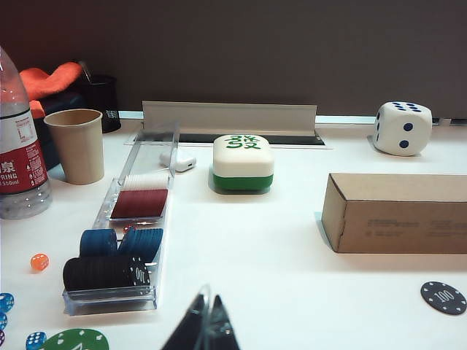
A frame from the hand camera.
**you're the gripper. is the white-and-green rounded case at (243, 162) less than 20 cm from your fingertips? Write 1 for yes and 0 for no.**
0

**Is the fingertip distance to the bottle at (21, 145) shorter than 20 cm? Write 1 for yes and 0 for no.**
0

